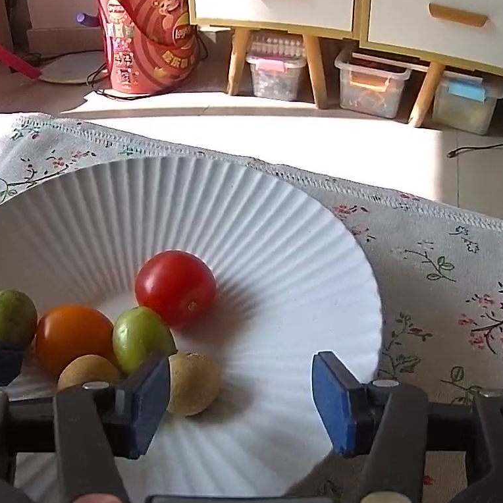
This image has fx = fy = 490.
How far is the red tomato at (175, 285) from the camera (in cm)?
22.9
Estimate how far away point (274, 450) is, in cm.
15.7
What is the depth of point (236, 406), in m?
0.186
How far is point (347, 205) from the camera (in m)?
0.316
